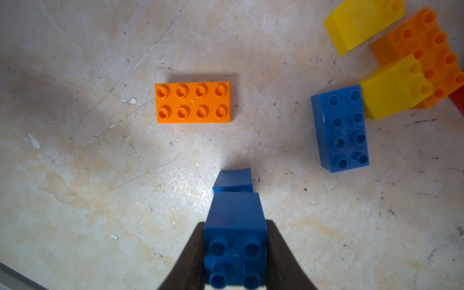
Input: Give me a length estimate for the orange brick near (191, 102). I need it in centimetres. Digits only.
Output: 6.5
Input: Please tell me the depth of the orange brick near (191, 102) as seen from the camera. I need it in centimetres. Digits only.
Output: 14.0
